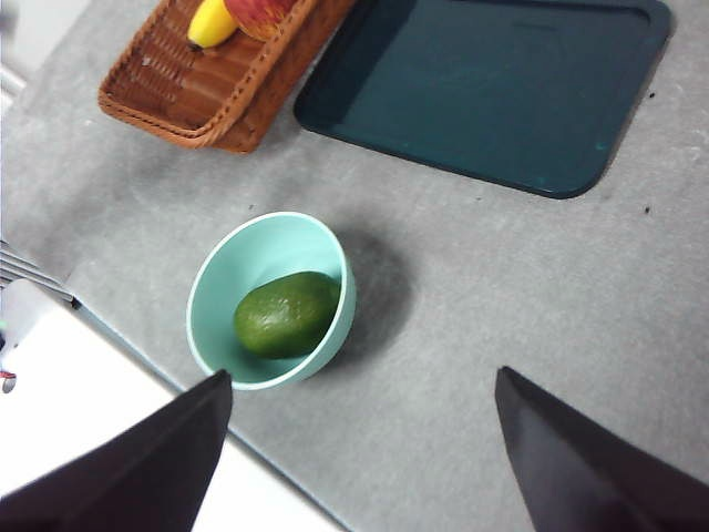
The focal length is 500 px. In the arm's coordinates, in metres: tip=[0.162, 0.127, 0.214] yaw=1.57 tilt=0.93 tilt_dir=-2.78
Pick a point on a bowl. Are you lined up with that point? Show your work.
Bowl: at (238, 266)
Going straight down, the gripper lands at: (512, 464)
Gap right in the image ≈ -0.170 m
Gap up in the image ≈ 0.137 m
Image right, in the arm's axes = (cos(yaw), sin(yaw)) = (cos(1.57), sin(1.57)) = (0.001, 1.000)
Image up, in the arm's axes = (-sin(yaw), cos(yaw)) = (-1.000, 0.001)
Move = gap right · image right + gap up · image up = -0.170 · (0.001, 1.000) + 0.137 · (-1.000, 0.001) = (-0.137, -0.170) m
Goal = tip + move = (0.162, 0.127) + (-0.137, -0.170) = (0.025, -0.043) m
Length of the move = √((-0.137)² + (-0.170)²) = 0.218 m
Lined up (within 0.02 m)? 0.218 ≥ 0.02, so no
